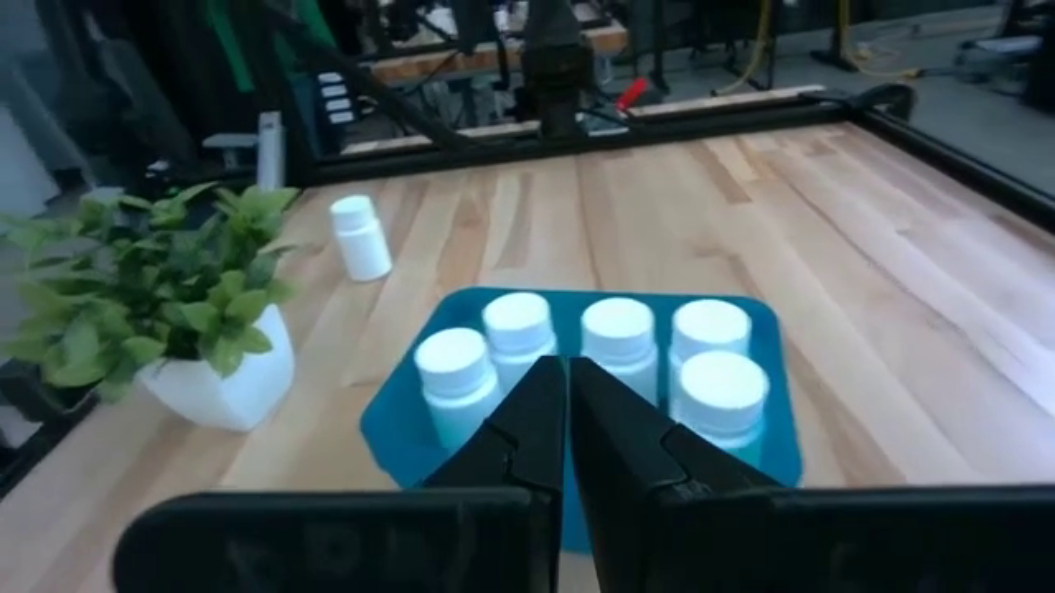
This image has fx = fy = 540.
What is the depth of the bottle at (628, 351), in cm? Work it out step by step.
Real span ≈ 3.8 cm
Edge pixels: (582, 351), (656, 351)
Span in pixels = 656 − 582 = 74 px
Distance = focal length × real span ÷ span in pixels = 540 × 3.8 ÷ 74 = 27.7 cm
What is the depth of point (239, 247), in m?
0.319
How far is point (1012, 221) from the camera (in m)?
0.428
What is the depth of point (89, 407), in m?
0.381
